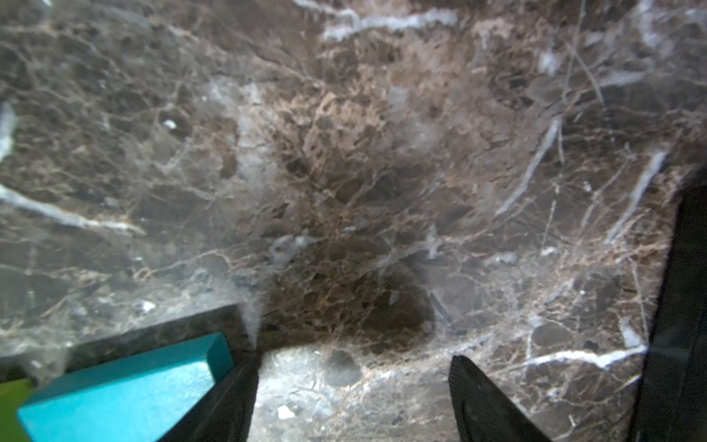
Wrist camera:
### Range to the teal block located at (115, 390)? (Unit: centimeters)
Maybe 8.2 cm.

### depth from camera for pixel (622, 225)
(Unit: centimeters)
It's roughly 11.1 cm from the lens.

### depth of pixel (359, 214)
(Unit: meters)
Looks like 0.096 m.

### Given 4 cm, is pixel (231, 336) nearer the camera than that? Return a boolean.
false

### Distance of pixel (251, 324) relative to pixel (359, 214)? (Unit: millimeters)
Close to 59 mm.

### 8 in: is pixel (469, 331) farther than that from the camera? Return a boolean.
false

